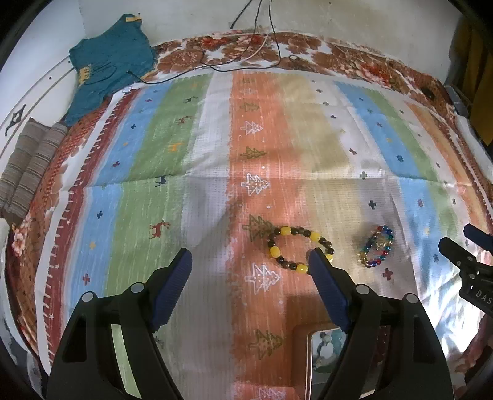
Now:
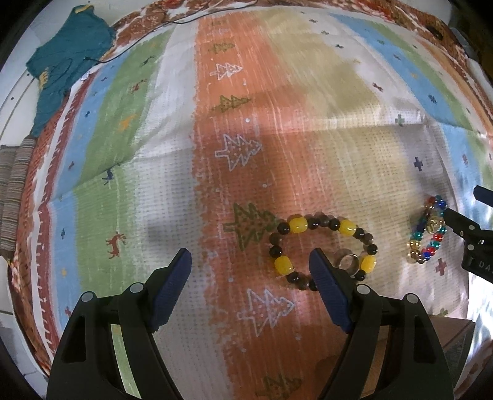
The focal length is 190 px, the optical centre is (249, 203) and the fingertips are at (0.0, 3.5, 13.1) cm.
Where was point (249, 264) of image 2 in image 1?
[255, 249]
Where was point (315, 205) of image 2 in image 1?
[296, 221]
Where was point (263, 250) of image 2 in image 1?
[264, 242]
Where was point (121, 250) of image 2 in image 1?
[164, 233]
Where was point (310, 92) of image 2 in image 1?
[304, 153]
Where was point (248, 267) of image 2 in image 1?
[254, 250]
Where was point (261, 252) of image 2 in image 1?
[262, 243]
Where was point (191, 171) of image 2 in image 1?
[225, 191]
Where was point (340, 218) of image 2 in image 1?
[311, 231]
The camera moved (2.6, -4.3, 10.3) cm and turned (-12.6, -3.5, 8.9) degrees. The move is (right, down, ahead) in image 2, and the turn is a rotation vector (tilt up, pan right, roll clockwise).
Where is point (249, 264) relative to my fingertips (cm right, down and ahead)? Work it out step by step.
In image 1: (255, 249)
Lens distortion: small
Corrected for the turn = (255, 249) rotated by (12.6, 3.5, -8.9) degrees = (270, 204)
Parallax in y = 204 − 264 = -60 px
Pixels from centre = 204 − 203 = 1 px
Depth = (focal length × move down − pixels from centre × move ahead) ÷ parallax = (190 × (-4.3) − 1 × 10.3) ÷ (-60) = (-817 − 10.3) ÷ (-60) = -827.3 ÷ (-60) = 13.8 cm
Right of the camera ≈ 0.0 cm
Down from the camera ≈ 4.7 cm
From the fingertips = (right, down, depth) − fingertips = (0.0, 4.7, 13.8) − (0.0, 3.5, 13.1) = (0.0, 1.2, 0.7) cm
If I closed now, would that point be between the fingertips? maybe
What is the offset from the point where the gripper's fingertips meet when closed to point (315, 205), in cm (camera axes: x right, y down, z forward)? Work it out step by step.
In image 1: (296, 221)
Lens distortion: too large to triangulate
Depth ≈ 14.8 cm
Right of the camera ≈ 5.3 cm
Down from the camera ≈ 0.2 cm
From the fingertips = (right, down, depth) − fingertips = (5.3, 0.2, 14.8) − (0.0, 3.5, 13.1) = (5.3, -3.3, 1.7) cm
If I closed now, would that point be between the fingertips? no
